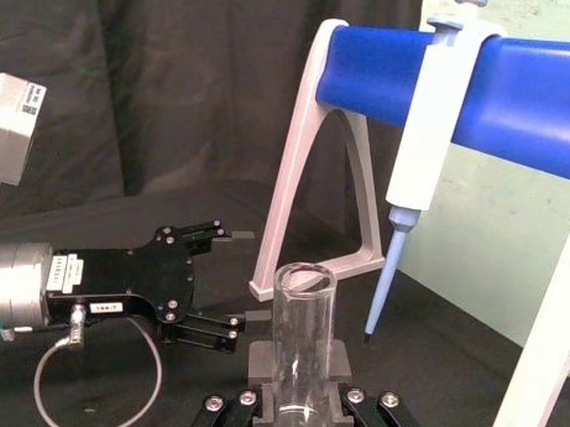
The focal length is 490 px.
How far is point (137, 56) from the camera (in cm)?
70.3
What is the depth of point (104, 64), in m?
0.68
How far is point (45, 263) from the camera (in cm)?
32.0
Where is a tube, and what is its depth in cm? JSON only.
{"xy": [303, 307], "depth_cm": 13.6}
